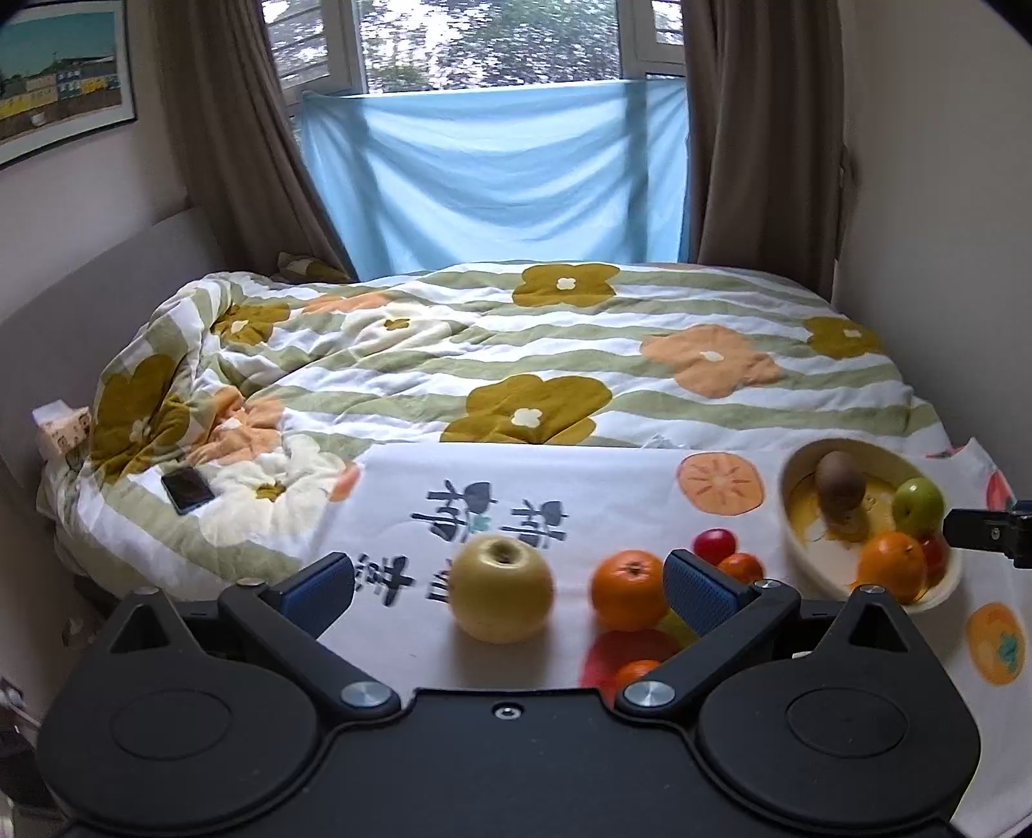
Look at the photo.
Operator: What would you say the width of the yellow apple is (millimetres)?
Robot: Approximately 68 mm
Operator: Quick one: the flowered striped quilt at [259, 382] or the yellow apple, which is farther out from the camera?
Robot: The flowered striped quilt
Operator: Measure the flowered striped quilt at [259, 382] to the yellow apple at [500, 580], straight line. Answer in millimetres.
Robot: Approximately 935 mm
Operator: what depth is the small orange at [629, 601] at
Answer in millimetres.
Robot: Approximately 292 mm
